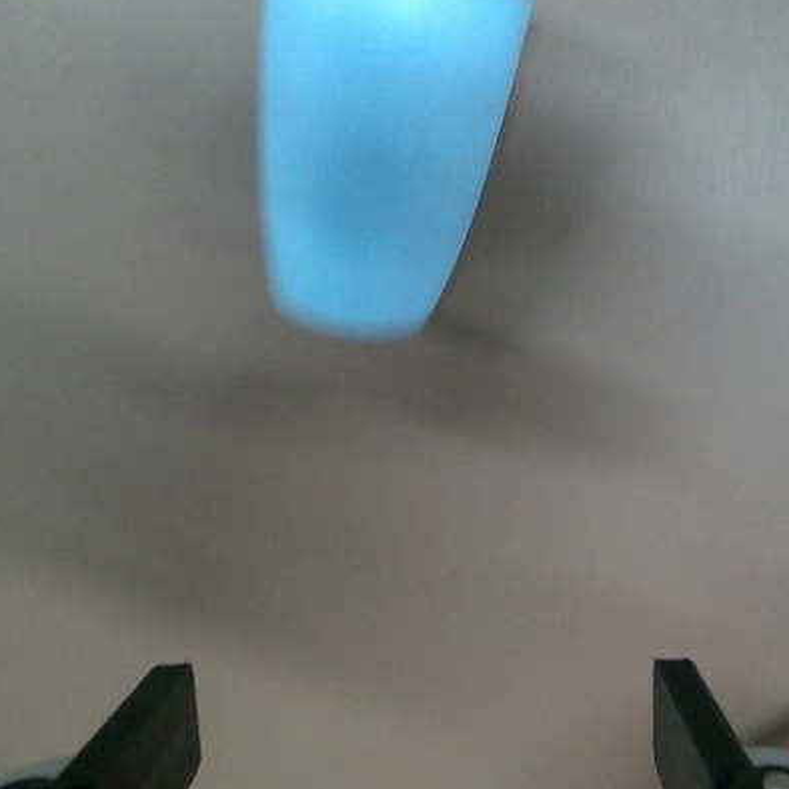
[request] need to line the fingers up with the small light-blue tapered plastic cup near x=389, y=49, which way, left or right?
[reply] left
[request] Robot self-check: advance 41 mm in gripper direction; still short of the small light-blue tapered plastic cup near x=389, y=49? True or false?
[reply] true
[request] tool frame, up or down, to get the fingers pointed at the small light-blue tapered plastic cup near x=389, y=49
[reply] up
